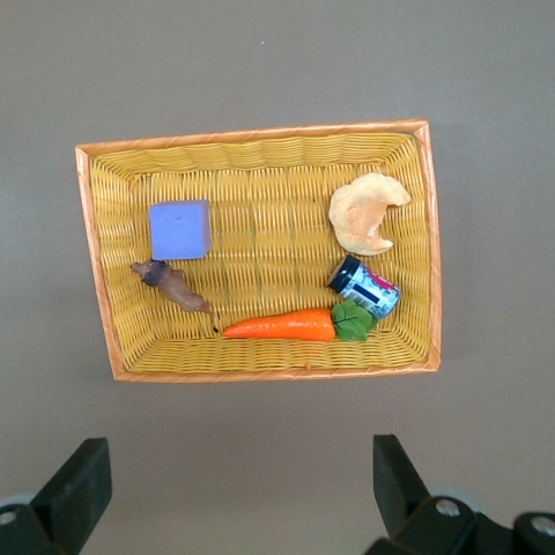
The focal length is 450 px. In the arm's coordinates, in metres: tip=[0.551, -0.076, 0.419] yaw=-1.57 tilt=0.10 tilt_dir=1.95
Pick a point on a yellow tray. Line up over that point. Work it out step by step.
Yellow tray: at (248, 133)
Going straight down, the gripper lands at: (293, 276)
Gap right in the picture ≈ -0.045 m
Gap up in the picture ≈ 0.165 m
Picture right, in the arm's axes = (cos(yaw), sin(yaw)) = (cos(-1.57), sin(-1.57)) = (0.001, -1.000)
Picture up, in the arm's axes = (-sin(yaw), cos(yaw)) = (1.000, 0.001)
Move = gap right × picture right + gap up × picture up = -0.045 × (0.001, -1.000) + 0.165 × (1.000, 0.001) = (0.165, 0.045) m
New position = tip + move = (0.551, -0.076) + (0.165, 0.045) = (0.716, -0.031) m
Distance to move = √(0.165² + 0.045²) = 0.171 m
Lined up to begin with (within 0.02 m)? 0.171 ≥ 0.02, so no
